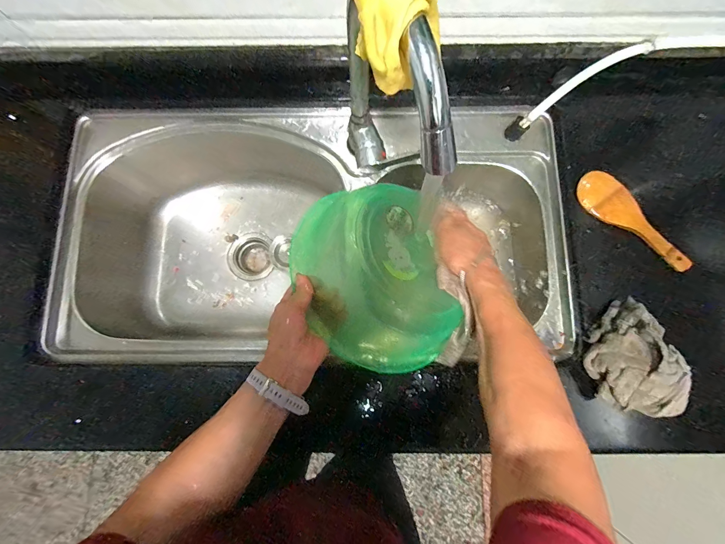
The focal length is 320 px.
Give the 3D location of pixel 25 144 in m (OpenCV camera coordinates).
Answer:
(-0.636, -0.241, 0.603)

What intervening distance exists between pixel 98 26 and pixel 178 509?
0.647 meters

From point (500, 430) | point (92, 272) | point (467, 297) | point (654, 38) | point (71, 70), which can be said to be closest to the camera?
point (500, 430)

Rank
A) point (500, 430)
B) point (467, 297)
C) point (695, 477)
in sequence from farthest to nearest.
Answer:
point (695, 477) > point (467, 297) > point (500, 430)

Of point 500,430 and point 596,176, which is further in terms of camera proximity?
point 596,176

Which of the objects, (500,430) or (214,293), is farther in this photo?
(214,293)

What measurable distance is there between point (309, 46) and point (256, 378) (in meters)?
0.500

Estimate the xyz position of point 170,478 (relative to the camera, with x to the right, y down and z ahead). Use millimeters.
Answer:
(-180, 194, 300)

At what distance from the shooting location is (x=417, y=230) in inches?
17.32

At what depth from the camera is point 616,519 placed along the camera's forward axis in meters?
0.897

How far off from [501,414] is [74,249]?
2.220ft

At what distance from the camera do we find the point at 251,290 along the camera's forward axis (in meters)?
0.714

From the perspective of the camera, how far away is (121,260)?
66.4 cm

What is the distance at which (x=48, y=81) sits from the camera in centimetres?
54.6

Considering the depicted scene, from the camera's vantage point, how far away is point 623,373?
41.3 cm

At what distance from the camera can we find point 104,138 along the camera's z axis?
569 mm

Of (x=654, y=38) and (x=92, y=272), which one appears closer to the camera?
(x=654, y=38)

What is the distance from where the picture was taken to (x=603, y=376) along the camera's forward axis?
1.441ft

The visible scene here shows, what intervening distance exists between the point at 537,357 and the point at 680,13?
0.544 metres

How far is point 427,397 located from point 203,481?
0.958 ft

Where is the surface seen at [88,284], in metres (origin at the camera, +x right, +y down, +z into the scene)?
(-0.528, 0.024, 0.616)

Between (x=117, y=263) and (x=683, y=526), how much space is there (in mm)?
1387

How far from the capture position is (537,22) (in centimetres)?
45.1
